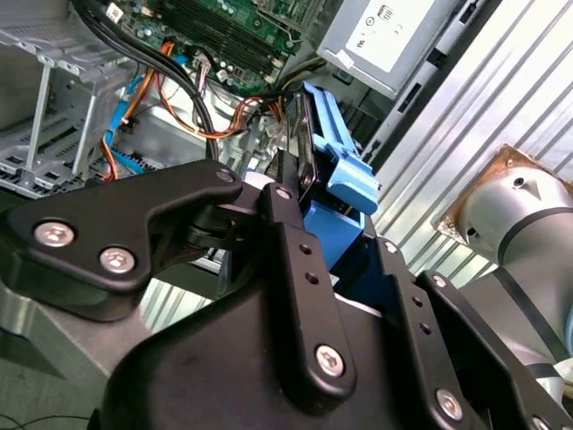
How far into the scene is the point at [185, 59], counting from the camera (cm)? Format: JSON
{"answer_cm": 39.7}
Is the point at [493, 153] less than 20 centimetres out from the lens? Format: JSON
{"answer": false}
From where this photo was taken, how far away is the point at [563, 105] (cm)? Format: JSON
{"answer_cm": 46.3}
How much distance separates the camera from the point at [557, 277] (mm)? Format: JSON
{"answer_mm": 394}
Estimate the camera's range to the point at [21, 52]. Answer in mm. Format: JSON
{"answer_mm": 355}
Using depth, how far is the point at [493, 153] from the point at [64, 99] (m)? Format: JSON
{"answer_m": 0.587}
